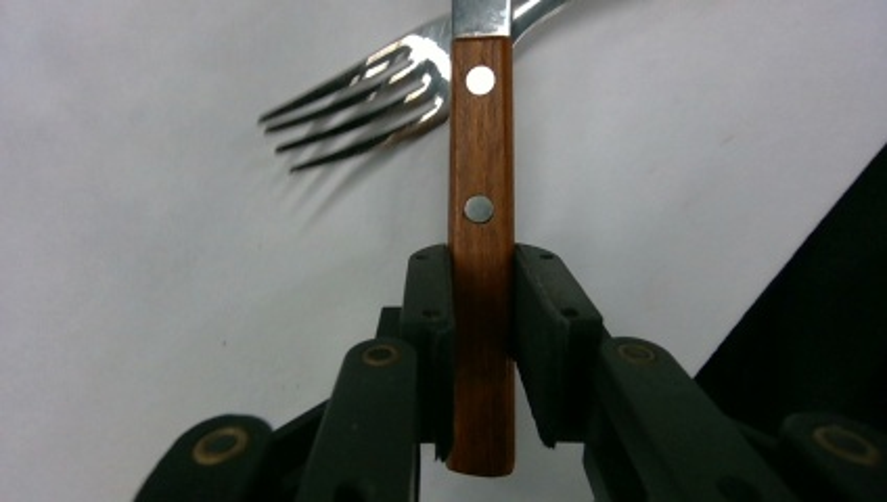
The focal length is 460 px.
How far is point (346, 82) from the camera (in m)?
0.12
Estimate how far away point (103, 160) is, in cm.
11.6
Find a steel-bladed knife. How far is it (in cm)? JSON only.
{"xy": [482, 260], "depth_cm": 8.9}
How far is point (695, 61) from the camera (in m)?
0.12
